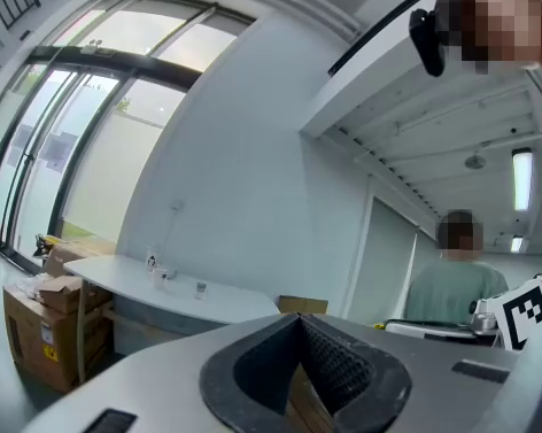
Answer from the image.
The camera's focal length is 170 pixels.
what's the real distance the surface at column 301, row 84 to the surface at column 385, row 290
3.14 m
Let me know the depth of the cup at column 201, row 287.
0.91 m
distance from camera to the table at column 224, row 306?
0.83 m
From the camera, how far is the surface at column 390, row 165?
2.00 m
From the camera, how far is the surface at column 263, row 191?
1.55 m
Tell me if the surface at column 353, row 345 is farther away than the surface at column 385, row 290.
no
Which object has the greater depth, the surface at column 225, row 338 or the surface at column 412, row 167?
the surface at column 412, row 167
